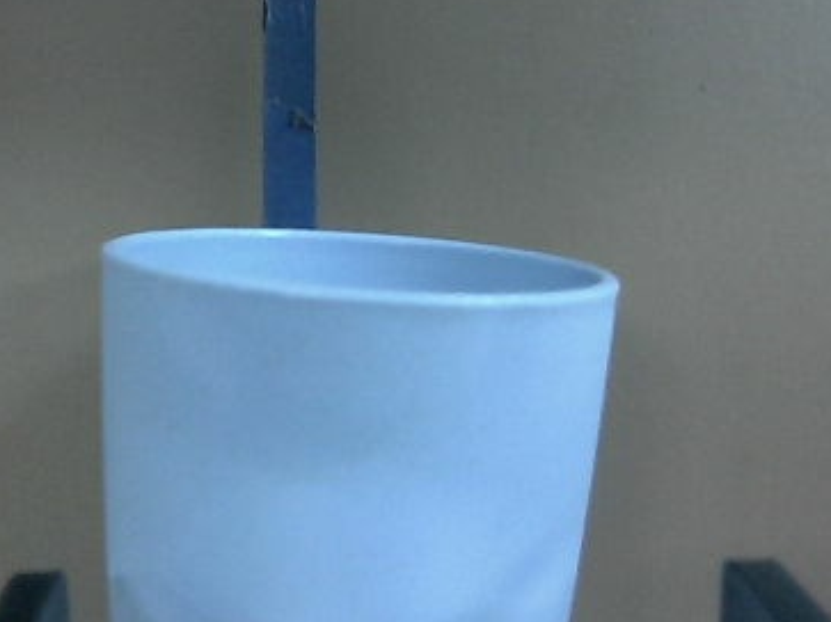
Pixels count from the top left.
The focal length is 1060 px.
What planar nudge makes the fingers point straight at the cup?
Left by 0.6cm, up by 2.9cm

